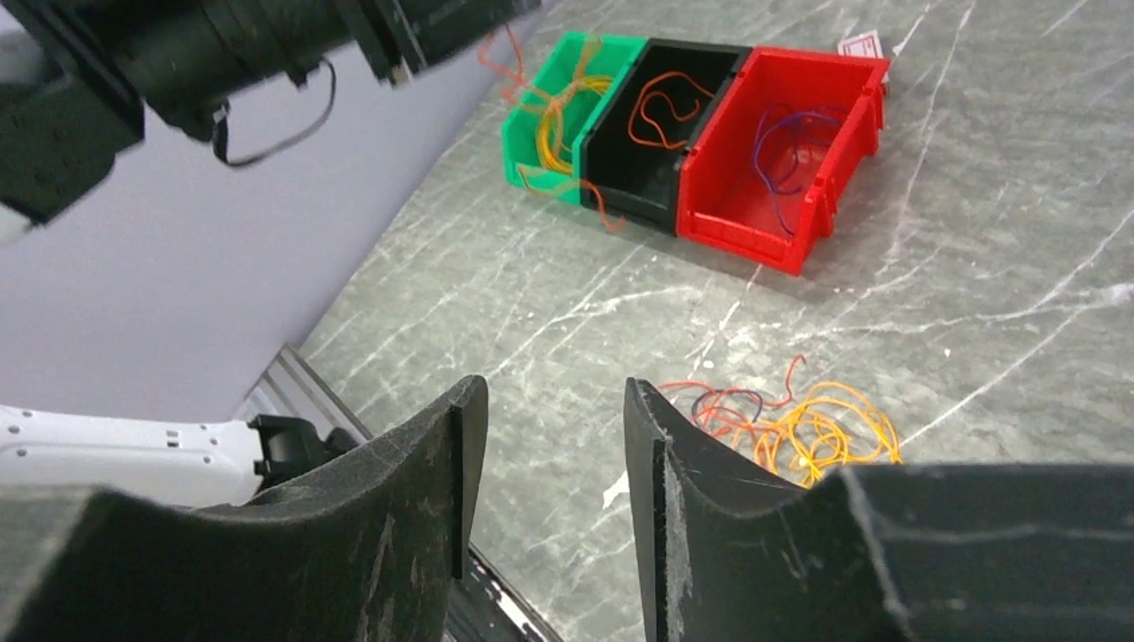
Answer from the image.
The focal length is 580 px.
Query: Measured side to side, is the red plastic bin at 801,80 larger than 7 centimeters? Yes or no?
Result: yes
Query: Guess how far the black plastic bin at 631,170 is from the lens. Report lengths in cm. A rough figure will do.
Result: approximately 62 centimeters
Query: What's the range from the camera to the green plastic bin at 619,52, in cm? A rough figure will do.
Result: approximately 63 centimeters
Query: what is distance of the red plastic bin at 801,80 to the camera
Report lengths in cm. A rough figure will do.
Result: approximately 52 centimeters
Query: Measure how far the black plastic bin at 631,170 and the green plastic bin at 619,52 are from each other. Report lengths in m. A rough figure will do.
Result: approximately 0.13 meters
